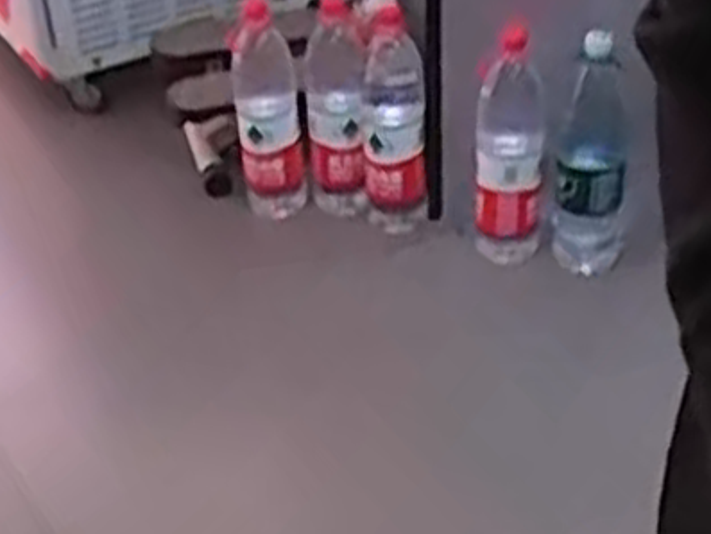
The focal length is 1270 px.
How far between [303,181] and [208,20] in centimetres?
47.3

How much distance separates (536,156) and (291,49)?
384 millimetres

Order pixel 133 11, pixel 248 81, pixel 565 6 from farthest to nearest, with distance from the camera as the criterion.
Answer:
pixel 133 11, pixel 248 81, pixel 565 6

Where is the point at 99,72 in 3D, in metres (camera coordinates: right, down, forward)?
(-0.427, -0.324, 2.117)

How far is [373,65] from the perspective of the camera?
5.591ft

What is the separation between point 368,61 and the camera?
67.36 inches

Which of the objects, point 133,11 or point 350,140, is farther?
point 133,11

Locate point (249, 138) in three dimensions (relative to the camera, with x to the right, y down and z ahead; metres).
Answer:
(-0.149, -0.181, 1.797)

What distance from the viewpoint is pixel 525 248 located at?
68.11 inches

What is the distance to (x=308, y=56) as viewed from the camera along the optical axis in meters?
1.760

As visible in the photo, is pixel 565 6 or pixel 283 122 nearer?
pixel 565 6

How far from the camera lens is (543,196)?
5.567 feet

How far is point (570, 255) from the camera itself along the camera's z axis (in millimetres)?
1740

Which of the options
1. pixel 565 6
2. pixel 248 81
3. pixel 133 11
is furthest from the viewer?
pixel 133 11

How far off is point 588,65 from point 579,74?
1.5 centimetres

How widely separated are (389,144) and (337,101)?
9.2 centimetres

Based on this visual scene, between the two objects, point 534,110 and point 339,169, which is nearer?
point 534,110

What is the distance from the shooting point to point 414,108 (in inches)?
68.59

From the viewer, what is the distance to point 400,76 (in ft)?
5.631

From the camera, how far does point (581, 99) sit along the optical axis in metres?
1.603

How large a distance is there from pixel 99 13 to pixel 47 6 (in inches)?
3.93

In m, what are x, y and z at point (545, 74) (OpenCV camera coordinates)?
(0.238, -0.241, 1.599)

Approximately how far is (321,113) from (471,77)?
0.214 m
